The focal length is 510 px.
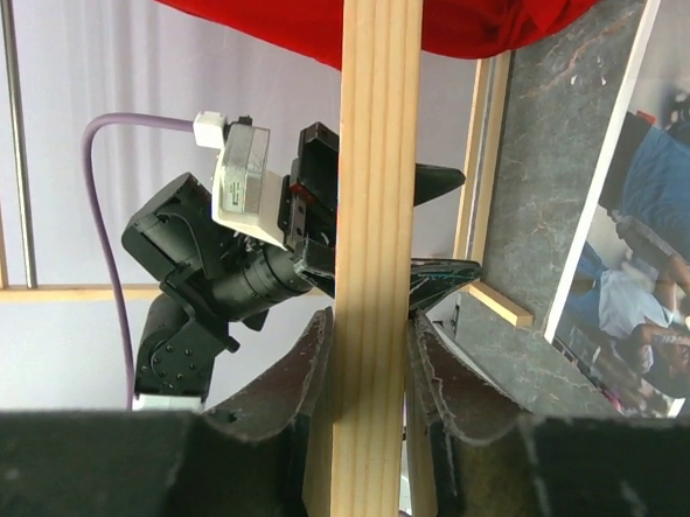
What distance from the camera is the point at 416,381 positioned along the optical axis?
0.104 metres

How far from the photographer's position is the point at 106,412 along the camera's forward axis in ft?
0.115

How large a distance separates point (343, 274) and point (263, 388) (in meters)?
0.044

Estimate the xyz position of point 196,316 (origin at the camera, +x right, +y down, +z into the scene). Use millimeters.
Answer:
(-110, 44, 383)

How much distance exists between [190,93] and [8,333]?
0.411m

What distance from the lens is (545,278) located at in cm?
56.2

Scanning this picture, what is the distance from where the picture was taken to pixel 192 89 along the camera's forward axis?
2.225 feet

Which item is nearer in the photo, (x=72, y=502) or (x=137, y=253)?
(x=72, y=502)

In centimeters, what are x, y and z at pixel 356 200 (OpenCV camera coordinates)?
(0.3, -1.4, 12.5)

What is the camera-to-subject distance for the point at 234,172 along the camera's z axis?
0.965ft

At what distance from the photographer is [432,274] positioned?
0.322 m

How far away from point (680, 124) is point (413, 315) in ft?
1.234

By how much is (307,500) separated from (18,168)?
1.919ft

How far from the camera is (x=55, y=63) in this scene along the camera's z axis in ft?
2.098

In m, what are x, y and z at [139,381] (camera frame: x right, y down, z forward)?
(-0.158, 0.095, 0.399)

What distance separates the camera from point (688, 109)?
14.95 inches

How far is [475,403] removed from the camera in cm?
7.8

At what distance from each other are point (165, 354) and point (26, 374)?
47.5 centimetres

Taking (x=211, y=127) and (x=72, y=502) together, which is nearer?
(x=72, y=502)

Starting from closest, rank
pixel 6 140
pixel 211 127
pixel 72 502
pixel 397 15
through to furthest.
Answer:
pixel 72 502 → pixel 397 15 → pixel 211 127 → pixel 6 140

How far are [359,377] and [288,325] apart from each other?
0.695m

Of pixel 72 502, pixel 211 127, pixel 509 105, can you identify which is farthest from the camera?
pixel 509 105

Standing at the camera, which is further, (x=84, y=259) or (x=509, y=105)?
(x=84, y=259)
